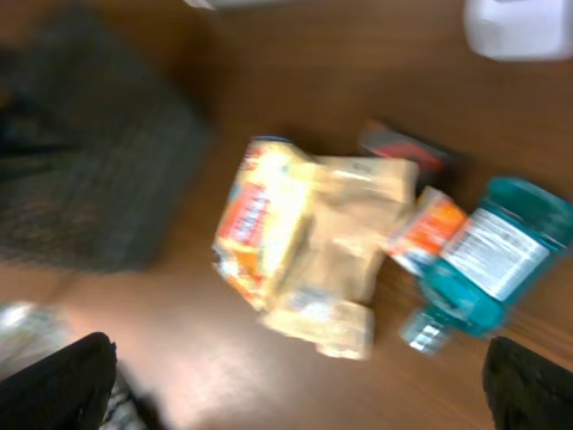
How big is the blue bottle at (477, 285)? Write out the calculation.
Physical size ≈ 17.7 cm
Endpoints: (428, 352), (547, 192)
Apparent size = sqrt((547 - 428)^2 + (352 - 192)^2) = 199 px
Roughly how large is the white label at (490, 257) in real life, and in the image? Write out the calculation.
Physical size ≈ 5.7 cm
Endpoints: (472, 281), (514, 228)
Apparent size = sqrt((514 - 472)^2 + (281 - 228)^2) = 68 px
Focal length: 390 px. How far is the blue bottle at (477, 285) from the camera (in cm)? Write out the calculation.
Distance from the camera = focal length * physical size / apparent size = 390 * 17.7 / 199 = 34.7 cm
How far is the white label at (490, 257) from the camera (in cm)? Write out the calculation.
Distance from the camera = focal length * physical size / apparent size = 390 * 5.7 / 68 = 32.7 cm
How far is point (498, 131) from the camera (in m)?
0.402
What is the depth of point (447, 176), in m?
0.417
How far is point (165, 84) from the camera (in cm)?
64.1
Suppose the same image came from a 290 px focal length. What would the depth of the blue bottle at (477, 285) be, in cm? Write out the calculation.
Distance from the camera = focal length * physical size / apparent size = 290 * 17.7 / 199 = 25.8 cm
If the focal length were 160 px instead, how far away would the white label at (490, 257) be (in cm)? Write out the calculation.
Distance from the camera = focal length * physical size / apparent size = 160 * 5.7 / 68 = 13.4 cm
